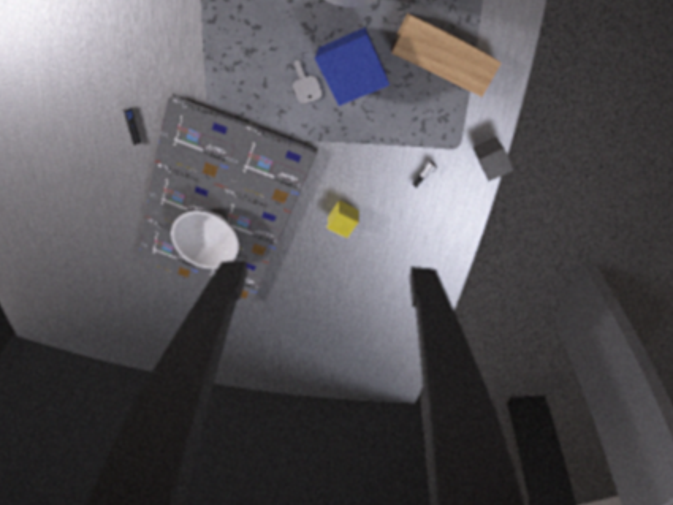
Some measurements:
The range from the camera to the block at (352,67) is 34 centimeters.
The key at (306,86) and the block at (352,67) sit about 7 centimeters from each other.
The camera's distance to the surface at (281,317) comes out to 61 centimeters.
